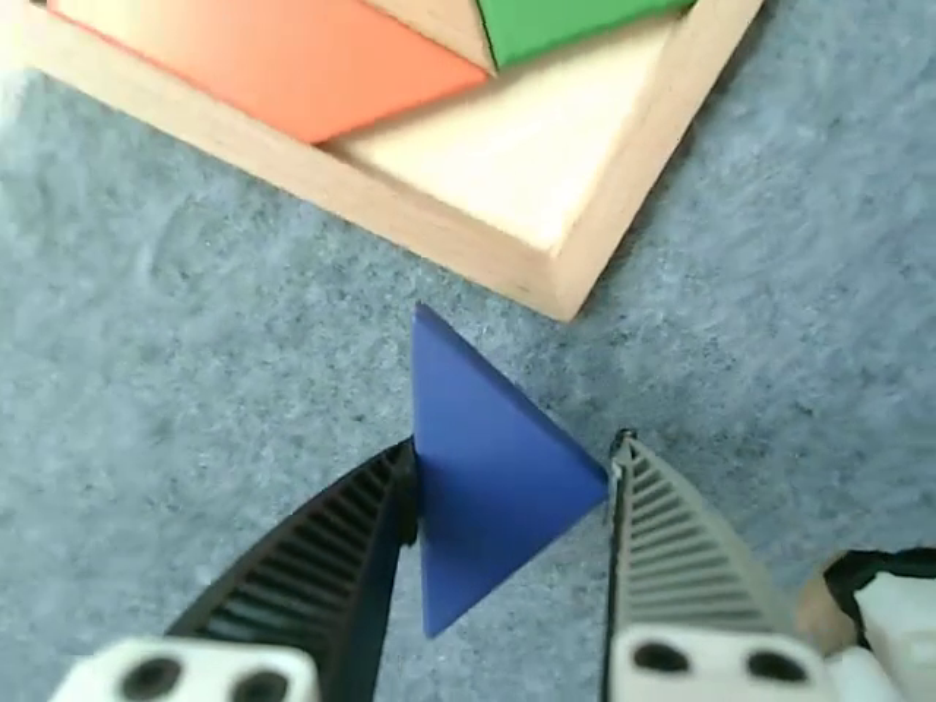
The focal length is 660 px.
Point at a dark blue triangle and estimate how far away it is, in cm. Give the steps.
Location: (505, 478)
Edges: (420, 471), (594, 462)
Span in the image = sqrt((594 - 420)^2 + (471 - 462)^2) = 174 px
True span ≈ 3.2 cm
Distance from the camera = focal length * true span / span in the image = 660 * 3.2 / 174 = 12.1 cm
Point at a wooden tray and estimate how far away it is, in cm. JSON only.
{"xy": [515, 182], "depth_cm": 12.8}
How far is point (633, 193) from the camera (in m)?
0.125
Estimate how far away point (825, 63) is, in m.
0.121
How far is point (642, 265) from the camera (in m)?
0.138
